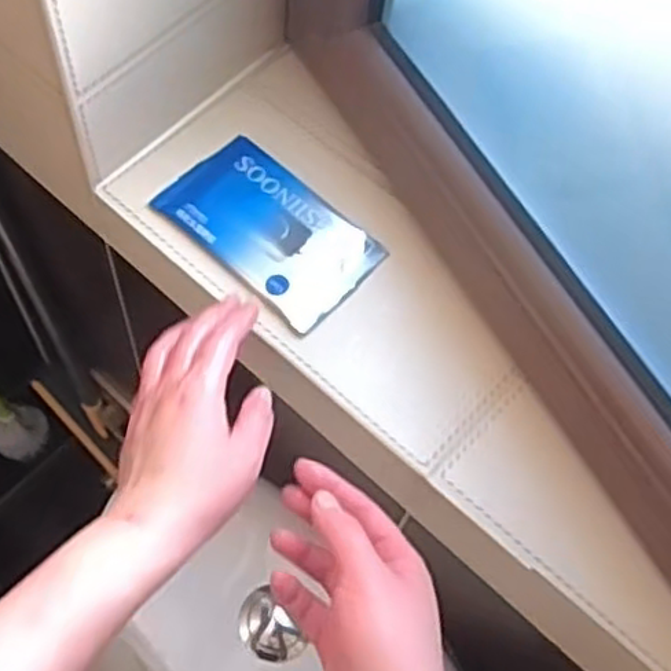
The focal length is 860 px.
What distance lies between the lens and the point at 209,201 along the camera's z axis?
58.6 cm

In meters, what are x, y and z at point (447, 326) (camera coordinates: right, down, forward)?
(0.075, -0.007, 0.592)

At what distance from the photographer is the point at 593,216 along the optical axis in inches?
31.86

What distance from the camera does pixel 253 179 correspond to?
0.59 m

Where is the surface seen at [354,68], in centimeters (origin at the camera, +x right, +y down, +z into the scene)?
(1.2, -18.6, 59.3)

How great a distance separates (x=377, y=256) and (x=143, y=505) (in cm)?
24.4

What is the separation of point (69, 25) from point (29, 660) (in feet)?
1.10

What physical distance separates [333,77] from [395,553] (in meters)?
0.34

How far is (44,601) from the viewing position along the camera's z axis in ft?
1.24

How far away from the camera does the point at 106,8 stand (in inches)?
19.37

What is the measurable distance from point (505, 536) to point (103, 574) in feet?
0.76

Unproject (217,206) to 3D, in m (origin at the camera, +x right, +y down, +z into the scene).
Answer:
(-0.082, -0.089, 0.585)

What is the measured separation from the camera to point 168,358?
1.604 ft

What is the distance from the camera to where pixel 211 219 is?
0.58 m

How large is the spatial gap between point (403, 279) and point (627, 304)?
0.29 metres

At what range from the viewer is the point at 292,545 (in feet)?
1.54

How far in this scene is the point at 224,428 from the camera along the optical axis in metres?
0.45
